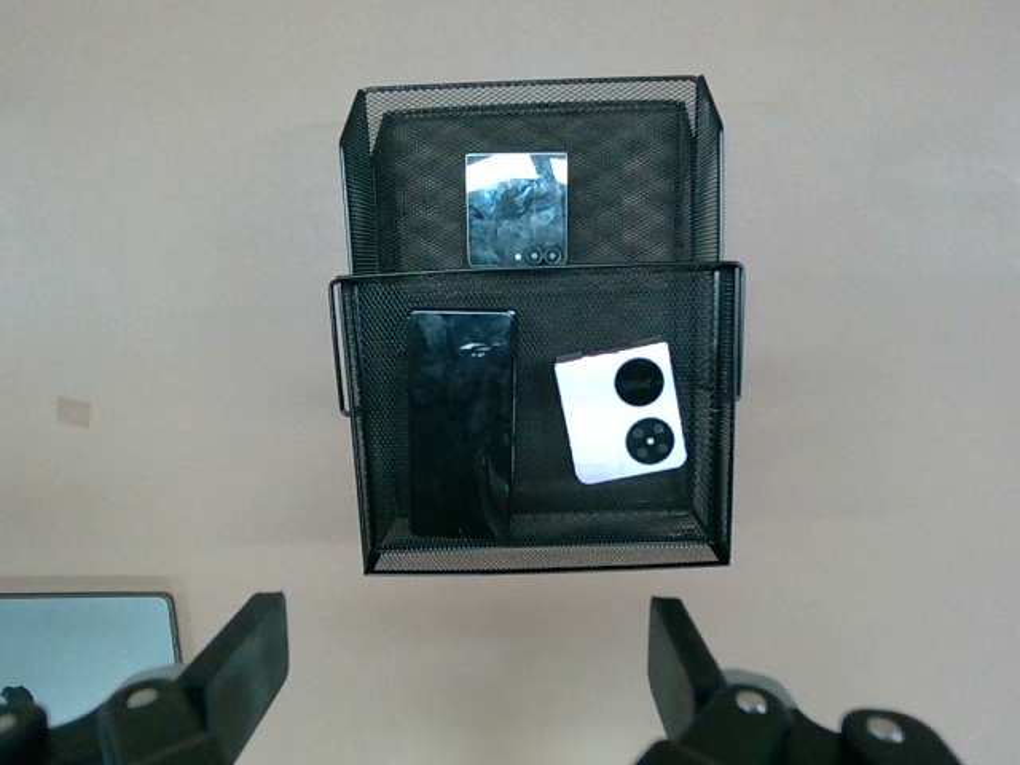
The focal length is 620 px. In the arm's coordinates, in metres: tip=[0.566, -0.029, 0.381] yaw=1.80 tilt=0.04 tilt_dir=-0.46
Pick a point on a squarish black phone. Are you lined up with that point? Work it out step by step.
Squarish black phone: at (458, 349)
Where the gripper would land: (502, 422)
Gap right in the picture ≈ -0.028 m
Gap up in the picture ≈ 0.048 m
Picture right, in the arm's axes = (cos(yaw), sin(yaw)) = (cos(1.80), sin(1.80)) = (-0.227, 0.974)
Picture up, in the arm's axes = (-sin(yaw), cos(yaw)) = (-0.974, -0.227)
Move = gap right × picture right + gap up × picture up = -0.028 × (-0.227, 0.974) + 0.048 × (-0.974, -0.227) = (-0.040, -0.038) m
Target = tip + move = (0.566, -0.029) + (-0.040, -0.038) = (0.526, -0.067) m
Length of the move = √((-0.040)² + (-0.038)²) = 0.055 m
Lined up (within 0.02 m)? 0.055 ≥ 0.02, so no
